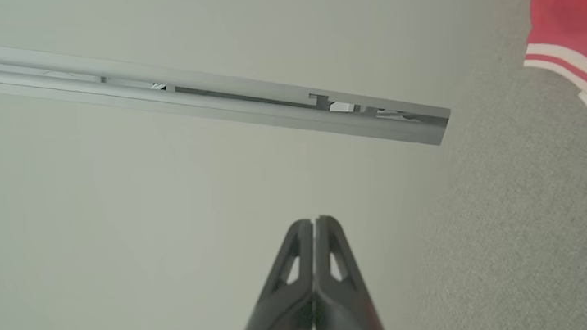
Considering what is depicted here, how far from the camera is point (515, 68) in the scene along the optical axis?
0.994ft

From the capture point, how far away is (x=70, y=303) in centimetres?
95.9

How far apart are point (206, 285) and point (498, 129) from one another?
0.766m

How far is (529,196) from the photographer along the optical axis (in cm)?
25.5

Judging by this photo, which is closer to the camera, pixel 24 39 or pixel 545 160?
pixel 545 160

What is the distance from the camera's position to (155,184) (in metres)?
0.818

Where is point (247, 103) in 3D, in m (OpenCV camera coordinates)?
(-0.084, -0.112, 0.748)

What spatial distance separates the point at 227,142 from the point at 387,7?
36.6 cm

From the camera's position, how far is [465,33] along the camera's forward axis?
65.9 centimetres

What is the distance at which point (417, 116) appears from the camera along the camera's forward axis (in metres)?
0.736

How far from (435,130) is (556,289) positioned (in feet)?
1.793

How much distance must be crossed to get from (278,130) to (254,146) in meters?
0.056

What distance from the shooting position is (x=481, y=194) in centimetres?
32.0

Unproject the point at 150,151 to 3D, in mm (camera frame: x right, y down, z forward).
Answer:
(-276, -24, 789)

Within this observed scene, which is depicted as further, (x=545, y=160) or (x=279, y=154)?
(x=279, y=154)

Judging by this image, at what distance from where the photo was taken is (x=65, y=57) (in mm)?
723

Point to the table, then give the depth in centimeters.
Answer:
(566, 316), 20.6 centimeters
